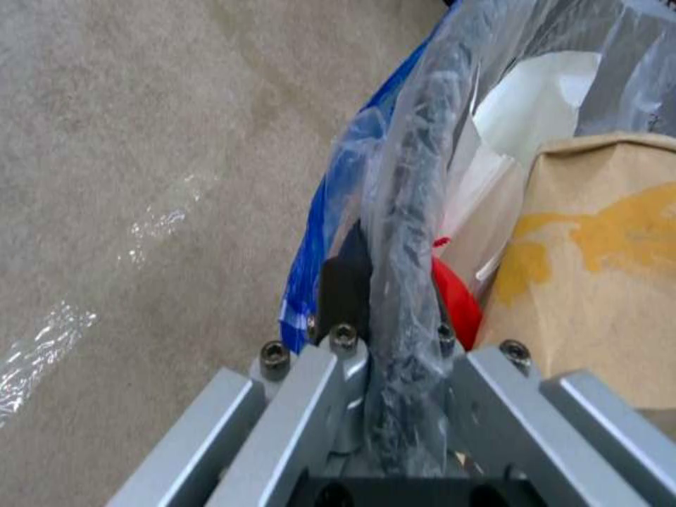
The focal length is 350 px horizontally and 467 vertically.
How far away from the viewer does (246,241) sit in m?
0.521

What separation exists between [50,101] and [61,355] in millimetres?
272

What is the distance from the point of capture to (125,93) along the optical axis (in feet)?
1.705

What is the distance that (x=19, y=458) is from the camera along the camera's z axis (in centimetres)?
33.7

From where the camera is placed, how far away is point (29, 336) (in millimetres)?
372

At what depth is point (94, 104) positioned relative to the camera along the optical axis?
0.493 meters

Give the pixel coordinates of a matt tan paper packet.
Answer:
(598, 267)

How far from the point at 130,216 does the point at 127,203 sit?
16 millimetres

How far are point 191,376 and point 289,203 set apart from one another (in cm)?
25.5

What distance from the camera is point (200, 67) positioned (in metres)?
0.598

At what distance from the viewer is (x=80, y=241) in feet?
1.394

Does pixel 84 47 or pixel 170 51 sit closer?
pixel 84 47

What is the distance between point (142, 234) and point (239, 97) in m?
0.258

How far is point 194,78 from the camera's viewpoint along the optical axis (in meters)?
0.585

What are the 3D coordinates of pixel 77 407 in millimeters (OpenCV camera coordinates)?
(-281, 125, 369)

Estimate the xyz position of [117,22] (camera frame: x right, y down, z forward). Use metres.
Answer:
(-0.361, -0.282, 0.557)

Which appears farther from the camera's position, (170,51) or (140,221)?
(170,51)

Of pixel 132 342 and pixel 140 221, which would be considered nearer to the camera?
pixel 132 342
